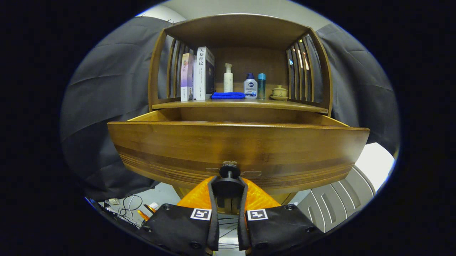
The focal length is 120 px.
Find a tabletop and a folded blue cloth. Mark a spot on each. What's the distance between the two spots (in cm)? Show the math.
Tabletop: pixel (302, 105), depth ≈ 26.8 cm
Folded blue cloth: pixel (228, 95), depth ≈ 43.2 cm
Difference across the image ≈ 22.3 cm
Depth difference = 43.2 - 26.8 = 16.4 cm
Straight-line distance = √(difference across the image² + depth difference²) = √(22.3² + 16.4²) = 27.7 cm
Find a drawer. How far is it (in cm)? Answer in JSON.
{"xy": [235, 146], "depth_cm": 14.1}
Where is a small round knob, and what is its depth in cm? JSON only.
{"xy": [229, 170], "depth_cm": 14.0}
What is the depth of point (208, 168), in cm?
15.7
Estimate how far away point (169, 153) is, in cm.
15.3
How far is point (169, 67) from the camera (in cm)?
33.2
